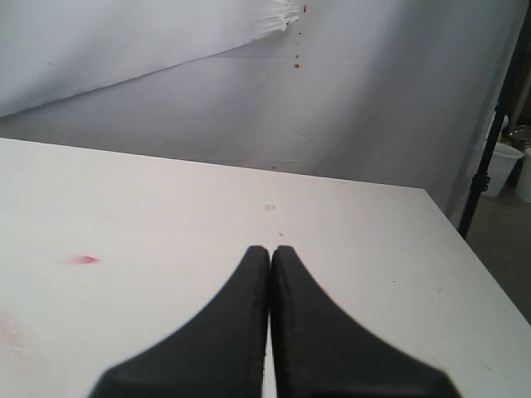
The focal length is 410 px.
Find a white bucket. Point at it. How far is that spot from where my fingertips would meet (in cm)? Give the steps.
Where the fingertips would meet: pixel (270, 297), depth ≈ 12.0 cm
White bucket: pixel (506, 155), depth ≈ 248.4 cm
Ahead = object depth - fingertip depth = 248.4 - 12.0 = 236.4 cm
Right of the fingertips ≈ 145.1 cm
Down from the fingertips ≈ -19.7 cm
Straight-line distance = sqrt(ahead^2 + right^2 + down^2) = sqrt(236.4^2 + 145.1^2 + (-19.7)^2) = 278.1 cm
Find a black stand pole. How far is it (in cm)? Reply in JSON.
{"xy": [479, 182], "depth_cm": 98.9}
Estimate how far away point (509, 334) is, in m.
0.42
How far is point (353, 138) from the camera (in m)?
1.00
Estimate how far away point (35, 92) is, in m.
0.93
